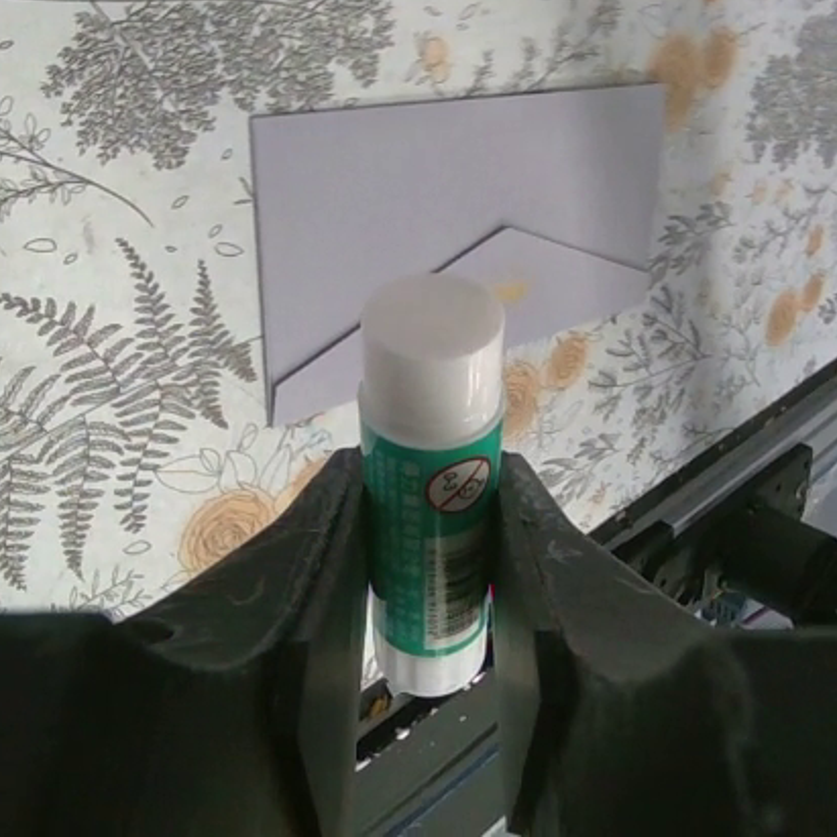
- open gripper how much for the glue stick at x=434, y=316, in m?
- 0.018 m
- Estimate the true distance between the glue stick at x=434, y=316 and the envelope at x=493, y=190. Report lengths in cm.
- 25.5 cm
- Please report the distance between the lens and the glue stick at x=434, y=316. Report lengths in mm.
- 110 mm
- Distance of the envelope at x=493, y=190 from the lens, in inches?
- 14.0 in
